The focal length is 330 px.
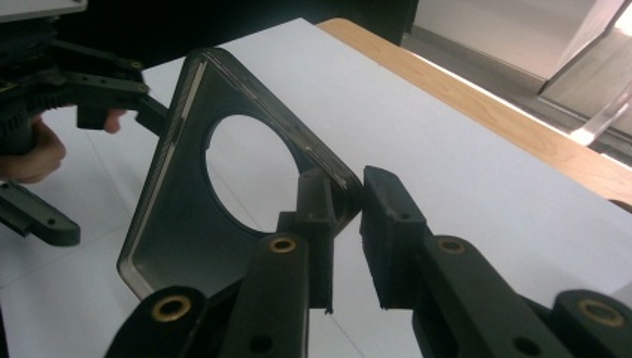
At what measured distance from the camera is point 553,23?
4.458 ft

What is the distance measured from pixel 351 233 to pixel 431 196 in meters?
0.098

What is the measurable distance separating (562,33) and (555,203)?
1451 mm

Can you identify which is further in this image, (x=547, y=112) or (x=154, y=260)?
(x=547, y=112)

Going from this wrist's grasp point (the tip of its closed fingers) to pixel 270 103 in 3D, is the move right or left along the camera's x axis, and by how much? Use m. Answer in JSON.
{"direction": "left", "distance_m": 0.023}

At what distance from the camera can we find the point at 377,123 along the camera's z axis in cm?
40.7

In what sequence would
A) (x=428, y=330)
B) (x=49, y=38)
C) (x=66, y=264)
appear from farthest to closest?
(x=66, y=264)
(x=49, y=38)
(x=428, y=330)

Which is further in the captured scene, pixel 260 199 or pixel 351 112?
pixel 351 112

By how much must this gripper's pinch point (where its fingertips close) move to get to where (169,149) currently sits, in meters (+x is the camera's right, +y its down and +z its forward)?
(-0.073, -0.019, 0.029)

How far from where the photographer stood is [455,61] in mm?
1690

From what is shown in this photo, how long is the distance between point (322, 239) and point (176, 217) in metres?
0.115

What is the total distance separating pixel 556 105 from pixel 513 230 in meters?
1.539

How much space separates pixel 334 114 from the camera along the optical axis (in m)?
0.417

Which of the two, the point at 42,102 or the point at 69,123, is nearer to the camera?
the point at 42,102

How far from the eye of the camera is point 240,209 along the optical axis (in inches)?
12.56

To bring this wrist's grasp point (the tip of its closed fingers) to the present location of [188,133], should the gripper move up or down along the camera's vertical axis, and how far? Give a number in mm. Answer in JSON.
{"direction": "up", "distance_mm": 25}

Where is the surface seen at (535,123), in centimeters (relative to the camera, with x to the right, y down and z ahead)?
(30.5, -7.7, 44.5)

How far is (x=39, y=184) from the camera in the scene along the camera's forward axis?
0.334 m

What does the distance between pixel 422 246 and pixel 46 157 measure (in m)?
0.263

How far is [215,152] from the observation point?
0.368 metres

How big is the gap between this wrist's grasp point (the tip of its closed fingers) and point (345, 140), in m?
0.278

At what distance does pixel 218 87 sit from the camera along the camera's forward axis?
4.41 inches

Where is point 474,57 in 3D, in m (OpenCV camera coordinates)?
(0.825, -0.626, 1.667)

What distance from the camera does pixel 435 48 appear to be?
177.3cm

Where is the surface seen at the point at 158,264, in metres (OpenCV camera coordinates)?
(-0.086, 0.047, 0.177)

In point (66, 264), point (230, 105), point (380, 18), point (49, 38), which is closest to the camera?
point (230, 105)

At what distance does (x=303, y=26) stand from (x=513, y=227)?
0.459 metres
